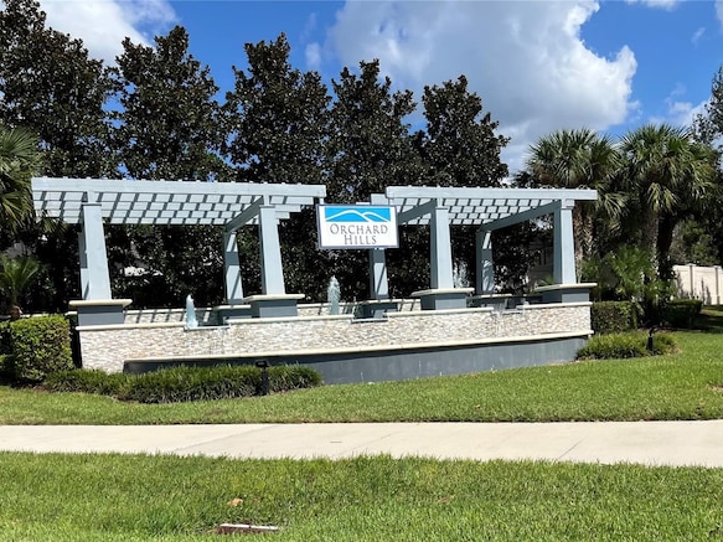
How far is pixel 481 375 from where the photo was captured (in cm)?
1348

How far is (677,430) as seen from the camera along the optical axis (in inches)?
286

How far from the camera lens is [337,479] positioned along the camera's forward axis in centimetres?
584

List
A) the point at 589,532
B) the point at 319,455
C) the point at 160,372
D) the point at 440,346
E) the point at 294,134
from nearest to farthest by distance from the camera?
the point at 589,532 < the point at 319,455 < the point at 160,372 < the point at 440,346 < the point at 294,134

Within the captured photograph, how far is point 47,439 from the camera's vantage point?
8894mm

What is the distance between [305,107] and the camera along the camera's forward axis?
2514cm

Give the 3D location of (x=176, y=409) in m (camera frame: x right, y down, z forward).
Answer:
(-3.02, 2.27, 10.79)

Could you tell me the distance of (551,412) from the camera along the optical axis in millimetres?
8548

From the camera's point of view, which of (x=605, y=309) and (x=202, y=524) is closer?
(x=202, y=524)

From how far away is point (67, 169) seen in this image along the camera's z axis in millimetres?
21660

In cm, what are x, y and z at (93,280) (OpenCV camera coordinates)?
(-602, 22, 1480)

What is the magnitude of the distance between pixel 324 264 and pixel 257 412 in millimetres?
15348

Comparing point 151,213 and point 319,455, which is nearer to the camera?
point 319,455

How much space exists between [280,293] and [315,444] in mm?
8417

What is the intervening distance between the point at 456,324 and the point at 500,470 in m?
10.3

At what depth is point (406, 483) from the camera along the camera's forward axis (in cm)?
563

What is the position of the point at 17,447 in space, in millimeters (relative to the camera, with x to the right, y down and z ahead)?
(-4392, 2251, 8407)

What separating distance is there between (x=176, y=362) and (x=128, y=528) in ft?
30.9

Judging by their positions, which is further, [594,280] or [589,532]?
[594,280]

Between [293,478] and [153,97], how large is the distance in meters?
19.7

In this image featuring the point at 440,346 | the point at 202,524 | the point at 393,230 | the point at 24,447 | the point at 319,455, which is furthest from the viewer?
the point at 393,230

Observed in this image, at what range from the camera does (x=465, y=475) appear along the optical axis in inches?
227

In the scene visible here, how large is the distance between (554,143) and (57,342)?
59.0 ft
